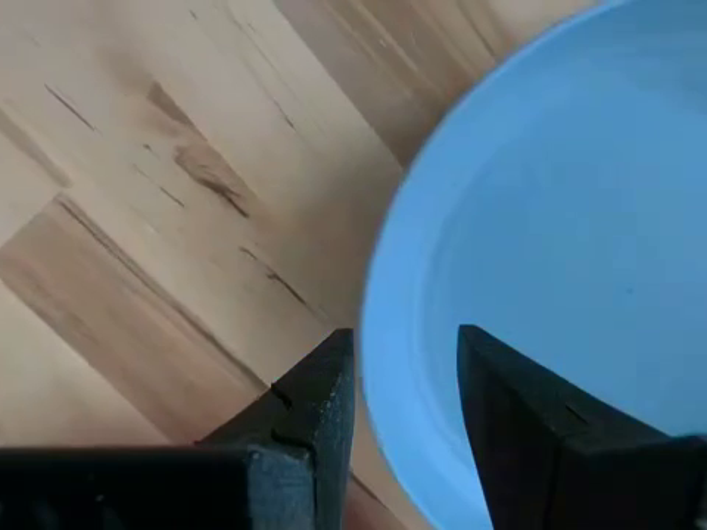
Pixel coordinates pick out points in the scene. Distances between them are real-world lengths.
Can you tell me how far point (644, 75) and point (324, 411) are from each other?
0.495 ft

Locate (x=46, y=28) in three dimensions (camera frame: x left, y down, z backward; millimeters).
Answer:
(96, -74, -150)

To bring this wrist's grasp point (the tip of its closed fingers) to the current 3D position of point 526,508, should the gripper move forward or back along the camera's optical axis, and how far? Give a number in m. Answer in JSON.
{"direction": "back", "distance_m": 0.039}

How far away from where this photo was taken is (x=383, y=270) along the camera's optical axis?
15.4 centimetres

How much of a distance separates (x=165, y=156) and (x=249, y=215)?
3.3cm

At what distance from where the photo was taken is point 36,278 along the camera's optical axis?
16.8 centimetres

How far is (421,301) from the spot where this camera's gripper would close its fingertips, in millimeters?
58

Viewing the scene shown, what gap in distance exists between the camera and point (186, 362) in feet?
0.576

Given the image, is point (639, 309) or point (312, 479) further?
point (639, 309)

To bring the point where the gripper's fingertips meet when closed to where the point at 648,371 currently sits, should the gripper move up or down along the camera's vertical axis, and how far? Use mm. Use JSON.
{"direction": "down", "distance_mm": 21}

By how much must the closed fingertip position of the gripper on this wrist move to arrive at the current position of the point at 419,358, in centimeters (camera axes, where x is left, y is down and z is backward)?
(-1.0, 1.4, -6.0)

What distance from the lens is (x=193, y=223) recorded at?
0.538 ft

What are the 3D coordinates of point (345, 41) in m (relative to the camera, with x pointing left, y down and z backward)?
(0.002, -0.071, -0.151)

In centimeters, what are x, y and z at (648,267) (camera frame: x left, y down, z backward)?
(-10.3, 0.1, -16.3)

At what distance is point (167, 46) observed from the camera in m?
0.151

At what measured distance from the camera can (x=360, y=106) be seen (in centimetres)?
15.6

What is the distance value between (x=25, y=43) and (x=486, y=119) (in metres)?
0.147

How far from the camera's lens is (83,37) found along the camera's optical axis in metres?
0.151

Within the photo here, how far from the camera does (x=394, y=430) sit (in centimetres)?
16.2

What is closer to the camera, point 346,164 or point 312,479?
point 312,479

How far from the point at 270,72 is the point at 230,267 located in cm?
6.6

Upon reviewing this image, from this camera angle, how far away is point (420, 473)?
0.165 meters

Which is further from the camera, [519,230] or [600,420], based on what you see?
[519,230]

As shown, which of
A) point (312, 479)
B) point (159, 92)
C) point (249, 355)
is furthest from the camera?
point (249, 355)

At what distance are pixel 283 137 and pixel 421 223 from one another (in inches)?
2.11

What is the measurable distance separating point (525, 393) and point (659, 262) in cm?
12.3

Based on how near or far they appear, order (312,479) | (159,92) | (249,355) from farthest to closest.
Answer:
(249,355) > (159,92) > (312,479)
